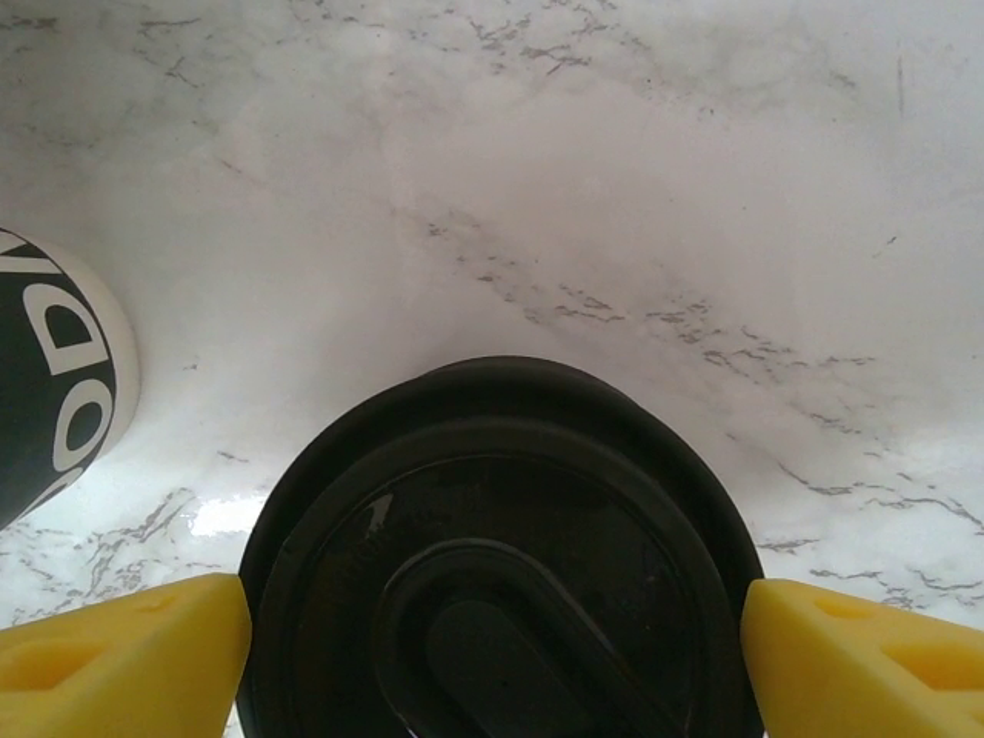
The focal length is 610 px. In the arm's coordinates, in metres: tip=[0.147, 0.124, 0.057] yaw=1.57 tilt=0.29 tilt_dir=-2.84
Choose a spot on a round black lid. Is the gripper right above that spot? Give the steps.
Round black lid: at (492, 569)
Spot straight below the gripper: (494, 604)
Offset right in the image ~ 0.001 m
Offset up in the image ~ 0.009 m
Image right, in the arm's axes = (cos(yaw), sin(yaw)) = (cos(1.57), sin(1.57)) = (0.001, 1.000)
Image up, in the arm's axes = (-sin(yaw), cos(yaw)) = (-1.000, 0.001)
Move = offset right * image right + offset up * image up = 0.001 * (0.001, 1.000) + 0.009 * (-1.000, 0.001) = (-0.009, 0.001) m
Goal = tip + move = (0.147, 0.124) + (-0.009, 0.001) = (0.138, 0.125) m
Length of the move = sqrt((-0.009)**2 + 0.001**2) = 0.009 m
Lined up (within 0.02 m)? 0.009 < 0.02, so yes
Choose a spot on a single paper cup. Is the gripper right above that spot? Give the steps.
Single paper cup: at (46, 385)
Spot straight below the gripper: (494, 604)
Offset right in the image ~ -0.086 m
Offset up in the image ~ 0.029 m
Image right, in the arm's axes = (cos(yaw), sin(yaw)) = (cos(1.57), sin(1.57)) = (0.001, 1.000)
Image up, in the arm's axes = (-sin(yaw), cos(yaw)) = (-1.000, 0.001)
Move = offset right * image right + offset up * image up = -0.086 * (0.001, 1.000) + 0.029 * (-1.000, 0.001) = (-0.029, -0.086) m
Goal = tip + move = (0.147, 0.124) + (-0.029, -0.086) = (0.118, 0.038) m
Length of the move = sqrt((-0.029)**2 + (-0.086)**2) = 0.091 m
Lined up (within 0.02 m)? 0.091 >= 0.02, so no
